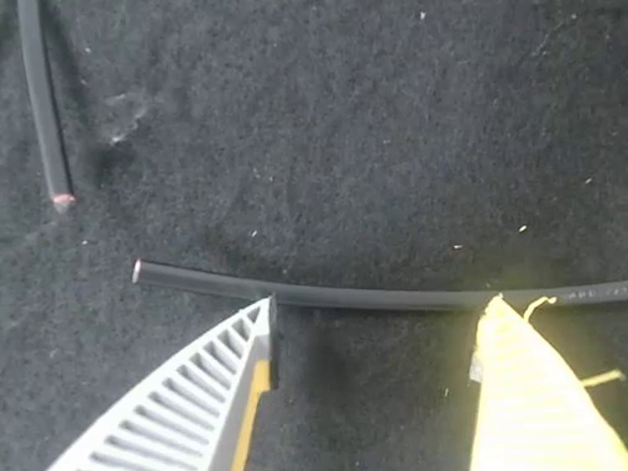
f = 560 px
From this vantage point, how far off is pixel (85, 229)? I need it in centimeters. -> approximately 14.1 centimeters
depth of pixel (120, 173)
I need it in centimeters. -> approximately 14.1 centimeters
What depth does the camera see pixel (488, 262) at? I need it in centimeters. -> approximately 13.6 centimeters
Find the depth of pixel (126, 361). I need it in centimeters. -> approximately 13.9 centimeters
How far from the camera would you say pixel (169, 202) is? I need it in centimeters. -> approximately 14.0 centimeters
